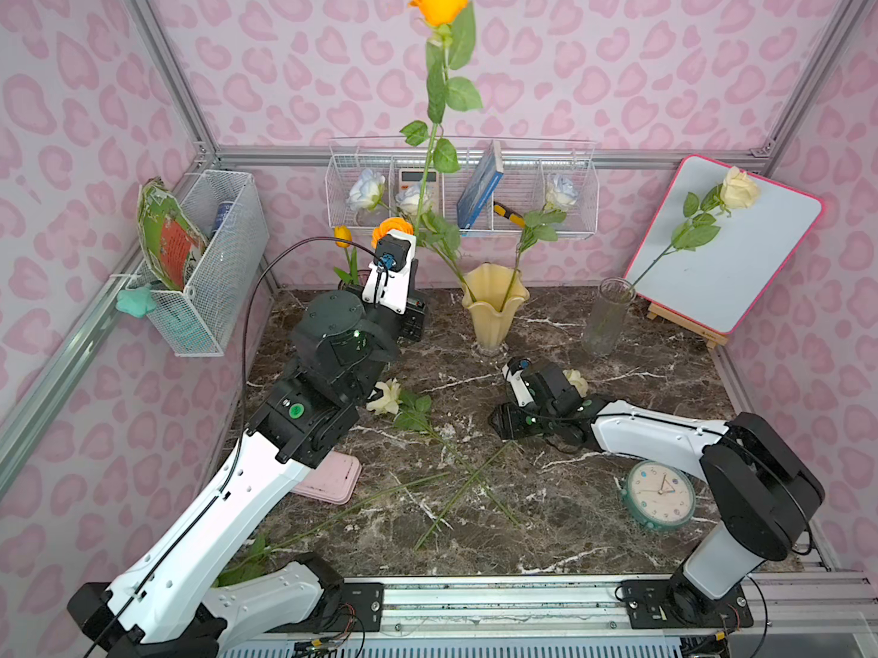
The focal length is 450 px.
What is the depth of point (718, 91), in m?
0.889
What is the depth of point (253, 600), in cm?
52.6
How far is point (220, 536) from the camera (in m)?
0.398
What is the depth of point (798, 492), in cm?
47.3
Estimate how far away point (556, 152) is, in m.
0.969
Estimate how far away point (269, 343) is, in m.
1.121
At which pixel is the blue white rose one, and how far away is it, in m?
(366, 193), 0.806 m
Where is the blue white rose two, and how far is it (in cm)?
(561, 193), 83.8 cm
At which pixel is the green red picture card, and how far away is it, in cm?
(172, 243), 77.0 cm
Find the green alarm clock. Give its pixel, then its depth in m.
(657, 504), 0.828 m
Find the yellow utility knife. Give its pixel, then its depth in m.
(502, 210), 0.999 m
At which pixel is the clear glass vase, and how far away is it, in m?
(611, 304), 0.949 m
